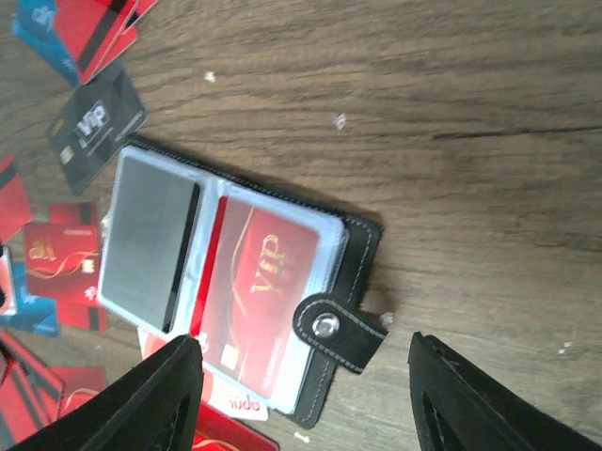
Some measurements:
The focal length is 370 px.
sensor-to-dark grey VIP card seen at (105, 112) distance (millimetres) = 222
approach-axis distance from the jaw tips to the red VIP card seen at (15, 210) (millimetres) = 180
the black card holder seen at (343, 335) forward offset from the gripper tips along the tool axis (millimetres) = 41
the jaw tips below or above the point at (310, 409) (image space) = above
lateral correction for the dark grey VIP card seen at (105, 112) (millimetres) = left 122
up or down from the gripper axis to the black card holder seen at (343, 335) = down
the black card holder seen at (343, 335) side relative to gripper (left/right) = right
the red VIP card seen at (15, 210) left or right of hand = left
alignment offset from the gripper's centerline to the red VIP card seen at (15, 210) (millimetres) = left 219 / down 35
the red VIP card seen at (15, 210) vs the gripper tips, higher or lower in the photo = higher
